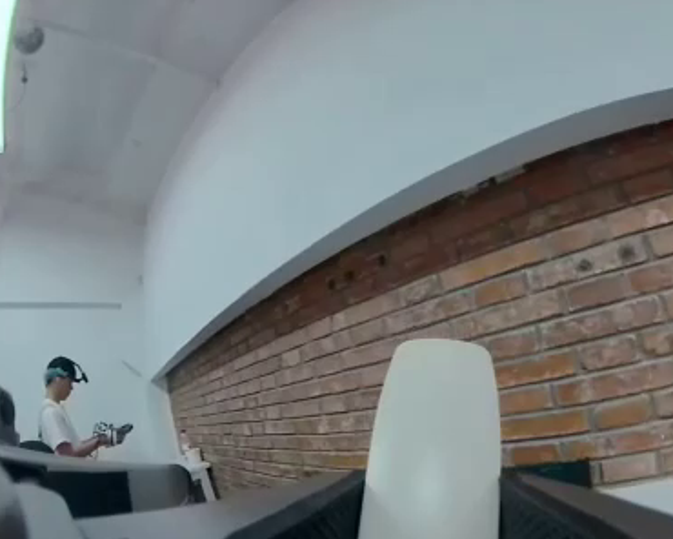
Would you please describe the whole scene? The view looks up along a long brick wall with a smooth white surface above it, in a room with a pale ceiling. A smooth, rounded white object stands upright between dark parts in the foreground. At the left, a person in a white top and dark headwear is looking down at something dark in their hands.
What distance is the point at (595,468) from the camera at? 26.8 cm
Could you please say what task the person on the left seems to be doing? Handling or inspecting a dark handheld device.
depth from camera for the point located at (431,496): 6.4 cm
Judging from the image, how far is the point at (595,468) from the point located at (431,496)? 56.6 cm
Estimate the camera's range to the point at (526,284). 46.1 cm
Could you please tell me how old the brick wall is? I'm afraid the wall's age can't be told from this photo.
